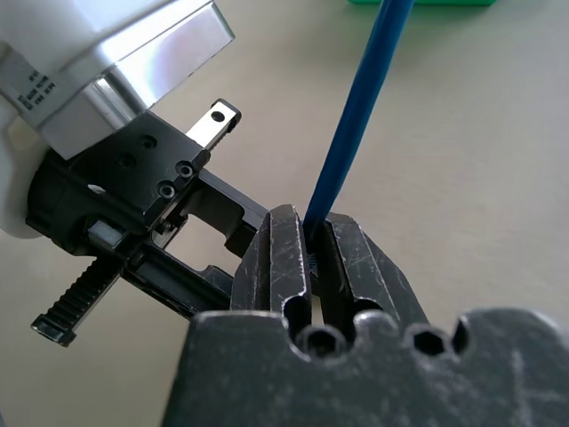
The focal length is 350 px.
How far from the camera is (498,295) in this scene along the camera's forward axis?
0.408 feet

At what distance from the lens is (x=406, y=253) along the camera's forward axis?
0.144m

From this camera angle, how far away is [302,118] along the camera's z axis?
202 mm

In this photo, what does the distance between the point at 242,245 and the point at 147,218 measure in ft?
0.125

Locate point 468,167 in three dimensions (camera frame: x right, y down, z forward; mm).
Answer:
(82, -20, 153)

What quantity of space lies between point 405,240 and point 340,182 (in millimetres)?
80

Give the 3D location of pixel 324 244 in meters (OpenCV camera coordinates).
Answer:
(0.011, 0.008, 0.086)

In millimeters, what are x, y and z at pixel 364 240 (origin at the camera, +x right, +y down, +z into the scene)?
(20, 6, 81)

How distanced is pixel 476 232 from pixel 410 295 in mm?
89

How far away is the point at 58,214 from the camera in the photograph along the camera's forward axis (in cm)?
10.4

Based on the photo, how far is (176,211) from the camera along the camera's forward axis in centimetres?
12.4

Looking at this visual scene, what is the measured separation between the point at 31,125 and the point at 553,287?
0.526ft

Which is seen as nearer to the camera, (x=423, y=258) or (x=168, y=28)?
(x=168, y=28)

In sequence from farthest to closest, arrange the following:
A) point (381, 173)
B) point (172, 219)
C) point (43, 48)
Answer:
1. point (381, 173)
2. point (172, 219)
3. point (43, 48)

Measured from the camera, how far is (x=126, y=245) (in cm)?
11.1

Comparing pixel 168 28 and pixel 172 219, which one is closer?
pixel 168 28

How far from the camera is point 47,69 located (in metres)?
0.066

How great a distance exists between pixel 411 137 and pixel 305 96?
7.1 cm

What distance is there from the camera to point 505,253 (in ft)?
0.428

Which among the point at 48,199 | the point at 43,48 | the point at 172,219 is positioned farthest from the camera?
the point at 172,219

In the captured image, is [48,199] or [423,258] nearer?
[48,199]

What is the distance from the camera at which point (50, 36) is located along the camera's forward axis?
63mm
